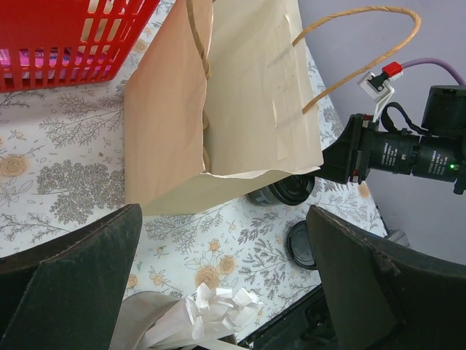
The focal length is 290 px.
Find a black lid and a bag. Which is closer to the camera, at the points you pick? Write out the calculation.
Black lid: at (298, 240), depth ≈ 54.2 cm
Bag: at (261, 140), depth ≈ 32.6 cm
Depths: 32.6 < 54.2
Closer to the camera: bag
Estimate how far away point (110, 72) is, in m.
0.418
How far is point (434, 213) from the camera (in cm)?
65.9
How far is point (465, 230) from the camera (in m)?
0.621
